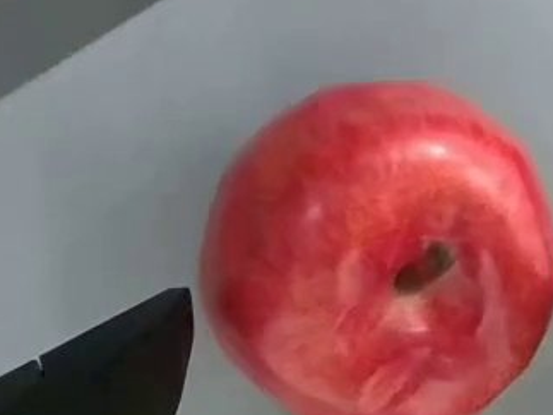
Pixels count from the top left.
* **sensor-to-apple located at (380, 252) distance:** 0.097 m
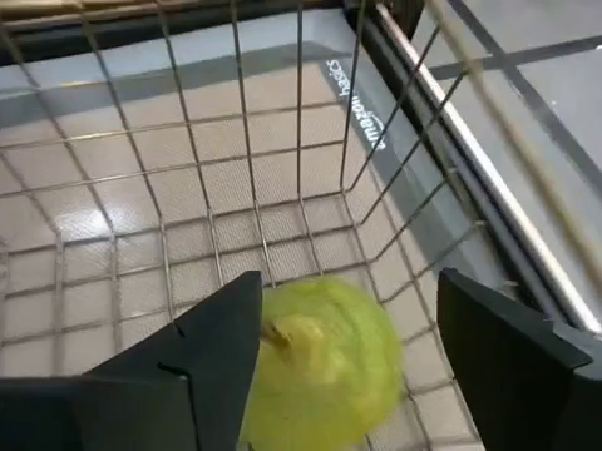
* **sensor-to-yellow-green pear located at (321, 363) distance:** 0.145 m
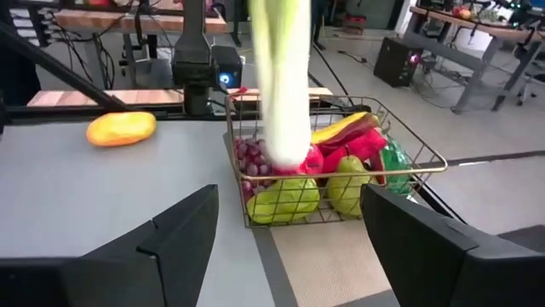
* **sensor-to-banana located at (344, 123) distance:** 0.489 m
